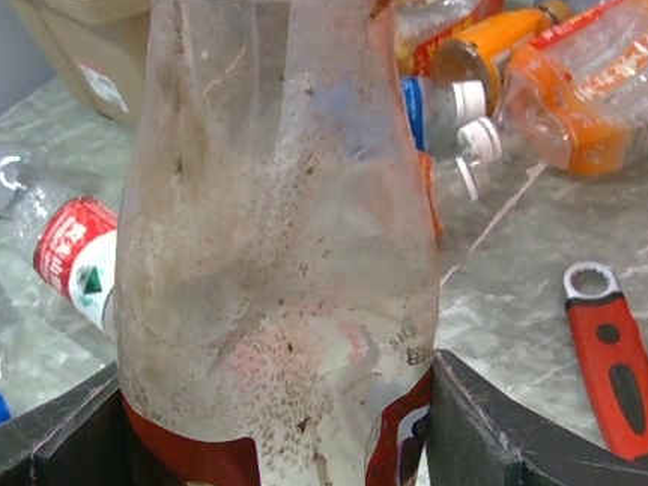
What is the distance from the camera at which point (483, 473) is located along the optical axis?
9.5 cm

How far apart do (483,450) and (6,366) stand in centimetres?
44.3

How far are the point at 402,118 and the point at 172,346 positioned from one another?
0.166 feet

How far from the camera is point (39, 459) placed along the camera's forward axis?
0.082m

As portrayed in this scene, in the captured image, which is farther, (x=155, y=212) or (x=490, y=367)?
(x=490, y=367)

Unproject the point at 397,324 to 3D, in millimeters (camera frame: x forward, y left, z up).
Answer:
(108, -12, -14)

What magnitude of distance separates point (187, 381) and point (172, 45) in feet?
0.162

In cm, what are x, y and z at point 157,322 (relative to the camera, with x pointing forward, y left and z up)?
(10.0, 2.6, -1.2)

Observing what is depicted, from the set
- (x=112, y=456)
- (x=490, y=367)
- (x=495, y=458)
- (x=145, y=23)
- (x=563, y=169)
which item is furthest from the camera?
(x=563, y=169)

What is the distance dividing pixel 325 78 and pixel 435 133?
1.294ft

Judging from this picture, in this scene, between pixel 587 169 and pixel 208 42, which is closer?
pixel 208 42

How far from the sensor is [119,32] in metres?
0.437

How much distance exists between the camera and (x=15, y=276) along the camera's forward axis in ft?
1.693

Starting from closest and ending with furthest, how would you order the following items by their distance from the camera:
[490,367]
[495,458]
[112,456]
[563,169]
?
[495,458] < [112,456] < [490,367] < [563,169]

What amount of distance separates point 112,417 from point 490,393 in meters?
0.065

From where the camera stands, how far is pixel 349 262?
0.100m

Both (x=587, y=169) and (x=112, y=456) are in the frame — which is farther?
(x=587, y=169)

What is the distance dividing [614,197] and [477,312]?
0.129 meters

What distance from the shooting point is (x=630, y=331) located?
1.180ft

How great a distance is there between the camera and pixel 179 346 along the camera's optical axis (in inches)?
3.88

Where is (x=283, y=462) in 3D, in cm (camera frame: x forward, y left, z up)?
(10.4, 0.7, -3.5)

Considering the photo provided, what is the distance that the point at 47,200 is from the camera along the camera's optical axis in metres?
0.498

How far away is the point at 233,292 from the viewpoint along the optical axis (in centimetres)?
9.6
